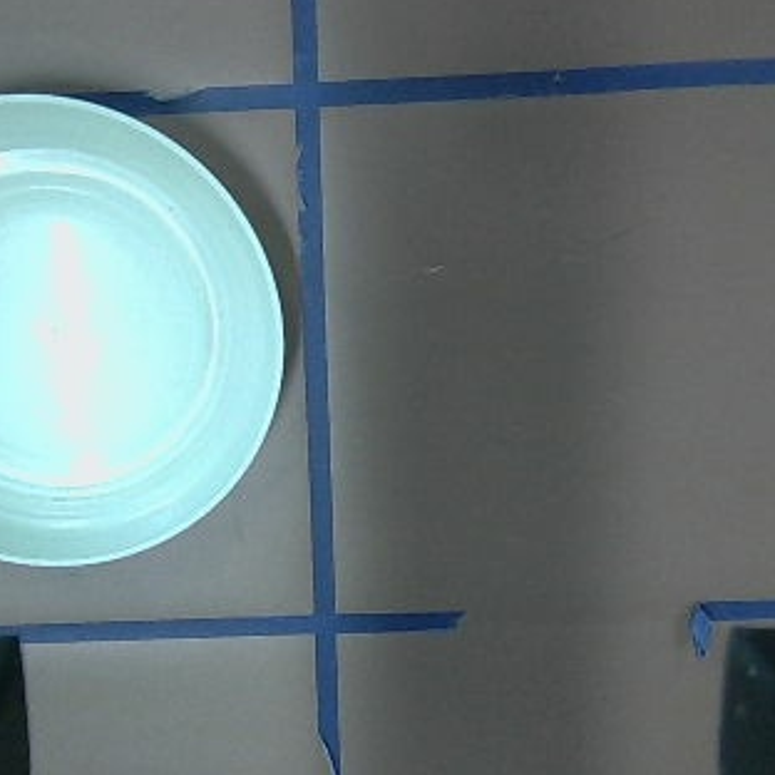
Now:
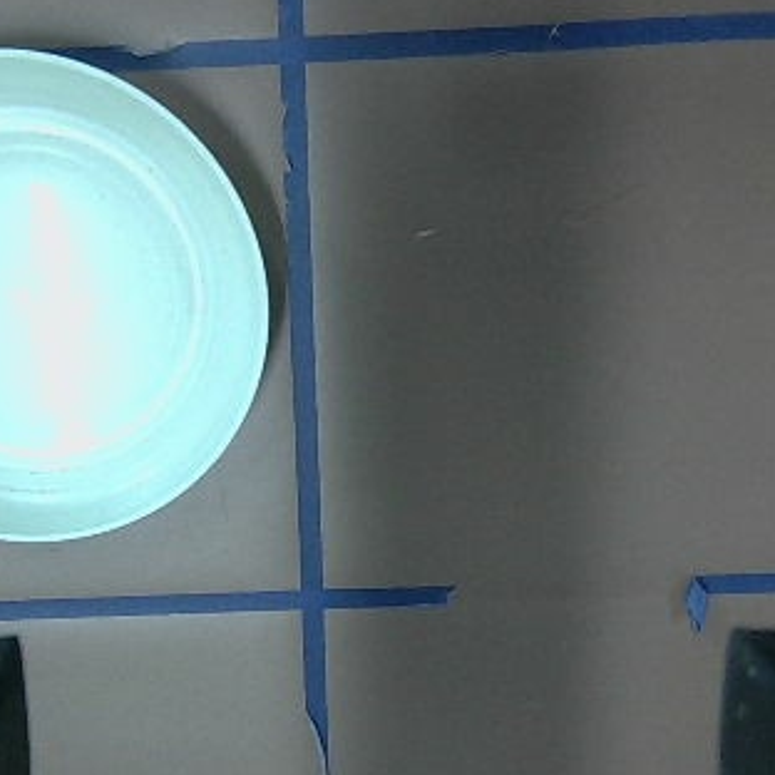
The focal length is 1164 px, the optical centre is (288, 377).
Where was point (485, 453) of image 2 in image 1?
[493, 482]
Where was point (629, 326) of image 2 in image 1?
[632, 359]
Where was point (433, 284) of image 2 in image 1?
[442, 318]
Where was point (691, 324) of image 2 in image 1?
[692, 357]
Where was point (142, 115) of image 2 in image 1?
[163, 157]
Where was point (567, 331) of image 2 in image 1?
[572, 364]
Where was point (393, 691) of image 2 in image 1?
[404, 715]
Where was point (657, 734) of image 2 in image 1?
[662, 758]
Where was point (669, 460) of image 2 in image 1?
[672, 489]
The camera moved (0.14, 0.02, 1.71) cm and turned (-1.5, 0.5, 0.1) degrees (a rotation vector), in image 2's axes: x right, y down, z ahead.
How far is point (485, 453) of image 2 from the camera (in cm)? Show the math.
Match in image 1: (493, 482)
Lens distortion: small
Without the rotation = (493, 482) rotated by (1.5, -0.5, -0.1) degrees = (482, 451)
Shift in x = 482 − 485 = -3 px, too small to triangulate
Estimated depth ≈ 49.5 cm
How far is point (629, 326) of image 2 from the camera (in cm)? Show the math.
Match in image 1: (632, 359)
Lens distortion: small
Without the rotation = (632, 359) rotated by (1.5, -0.5, -0.1) degrees = (621, 328)
Shift in x = 621 − 629 = -8 px, too small to triangulate
Estimated depth ≈ 47.7 cm
